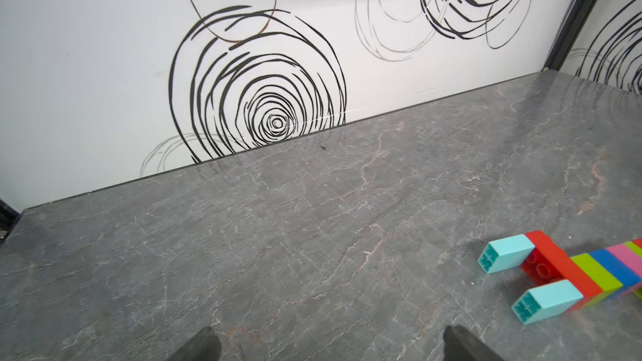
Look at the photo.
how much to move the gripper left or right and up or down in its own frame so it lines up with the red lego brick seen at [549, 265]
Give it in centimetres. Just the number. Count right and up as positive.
(+19.9, -6.1)
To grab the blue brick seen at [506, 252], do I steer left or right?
right
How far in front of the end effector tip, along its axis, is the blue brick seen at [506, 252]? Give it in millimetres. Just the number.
119
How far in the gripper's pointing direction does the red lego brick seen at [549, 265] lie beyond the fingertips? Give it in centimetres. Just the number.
10.7
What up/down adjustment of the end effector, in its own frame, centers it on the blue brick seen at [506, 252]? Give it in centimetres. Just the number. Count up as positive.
-5.7
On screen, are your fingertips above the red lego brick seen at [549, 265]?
no
